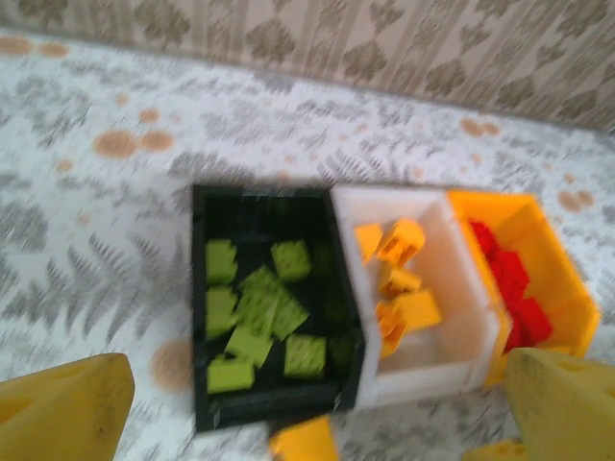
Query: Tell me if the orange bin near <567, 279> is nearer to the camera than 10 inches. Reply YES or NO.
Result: NO
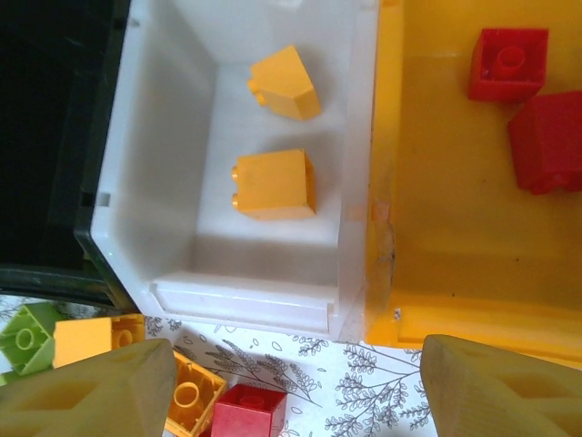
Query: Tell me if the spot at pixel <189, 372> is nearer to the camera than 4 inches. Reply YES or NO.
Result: NO
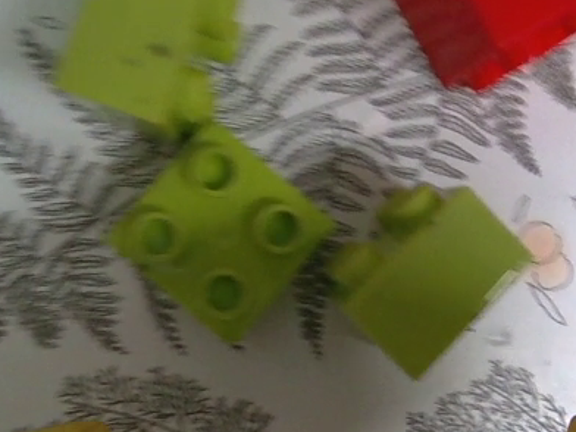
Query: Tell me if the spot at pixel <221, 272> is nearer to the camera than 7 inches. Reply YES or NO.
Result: YES
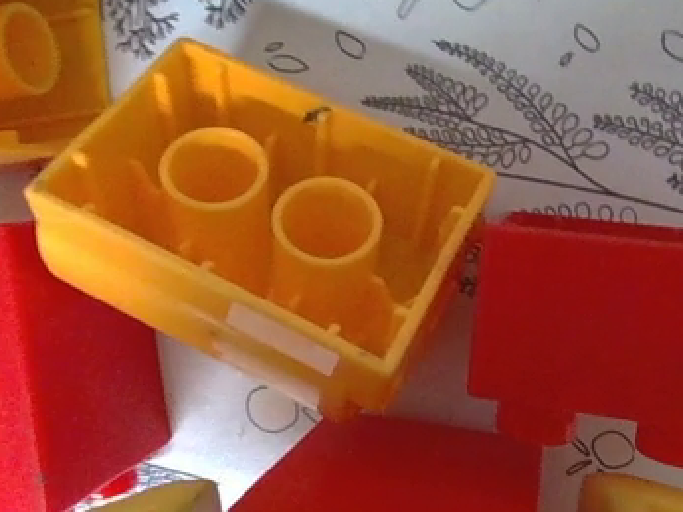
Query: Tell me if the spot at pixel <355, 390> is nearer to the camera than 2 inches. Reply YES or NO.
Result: NO
